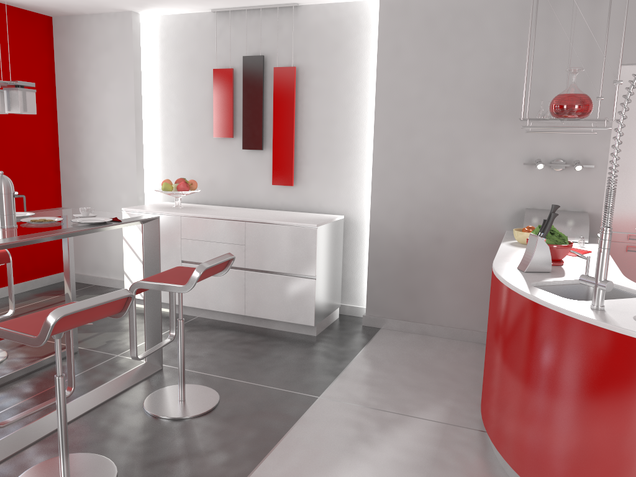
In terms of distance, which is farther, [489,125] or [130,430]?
[489,125]

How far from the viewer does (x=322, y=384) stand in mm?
3405

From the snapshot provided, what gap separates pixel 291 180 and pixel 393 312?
142 cm

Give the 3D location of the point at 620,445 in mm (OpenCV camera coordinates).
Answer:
(1041, 712, 1898)

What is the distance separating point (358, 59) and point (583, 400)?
3254mm

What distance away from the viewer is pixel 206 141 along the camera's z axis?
5104 mm

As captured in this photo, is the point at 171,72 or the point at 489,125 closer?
the point at 489,125

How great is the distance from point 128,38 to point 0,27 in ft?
3.49

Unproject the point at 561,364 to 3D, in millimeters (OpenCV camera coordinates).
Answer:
(924, 478, 2094)

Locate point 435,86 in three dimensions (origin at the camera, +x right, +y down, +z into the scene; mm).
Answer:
(869, -1122, 4069)

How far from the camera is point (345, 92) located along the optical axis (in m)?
4.55

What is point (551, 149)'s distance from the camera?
3839 mm

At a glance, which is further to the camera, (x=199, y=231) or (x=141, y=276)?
(x=141, y=276)

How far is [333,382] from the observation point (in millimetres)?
3445

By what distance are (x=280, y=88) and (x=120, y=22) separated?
65.3 inches

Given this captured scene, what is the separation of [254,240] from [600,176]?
2.52 m

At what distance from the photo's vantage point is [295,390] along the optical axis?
10.9 ft

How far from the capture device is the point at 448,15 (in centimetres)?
396

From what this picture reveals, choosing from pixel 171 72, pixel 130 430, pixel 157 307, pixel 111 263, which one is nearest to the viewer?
pixel 130 430

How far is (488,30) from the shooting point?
388 centimetres

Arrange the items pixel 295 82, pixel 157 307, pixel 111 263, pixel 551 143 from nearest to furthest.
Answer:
pixel 157 307 → pixel 551 143 → pixel 295 82 → pixel 111 263

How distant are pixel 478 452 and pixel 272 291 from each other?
206cm

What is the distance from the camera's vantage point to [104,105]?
17.1ft
